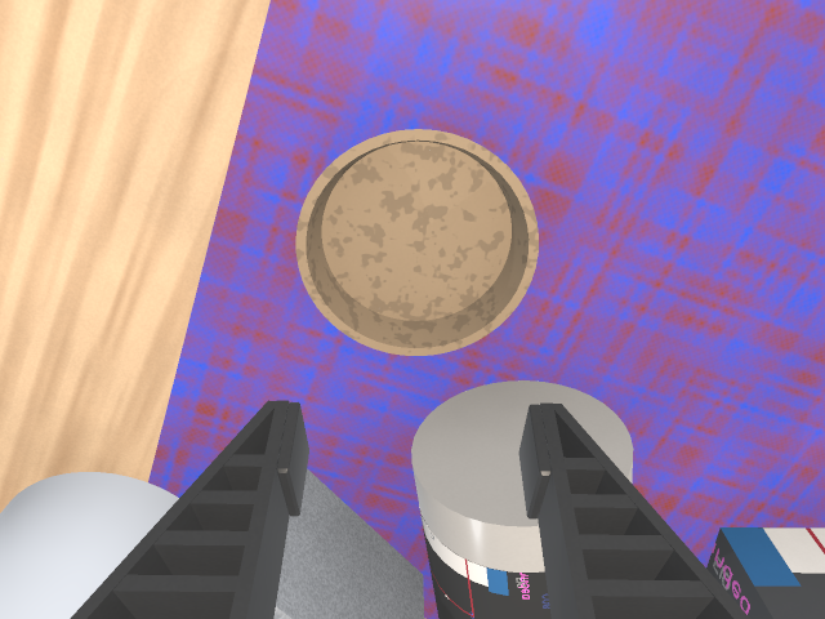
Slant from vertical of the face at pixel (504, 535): 73 deg
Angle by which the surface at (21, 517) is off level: 88 deg
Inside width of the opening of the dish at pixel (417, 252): 56mm
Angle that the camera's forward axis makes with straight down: 27 deg
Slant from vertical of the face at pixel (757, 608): 0 deg
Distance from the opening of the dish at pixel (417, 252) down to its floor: 11mm
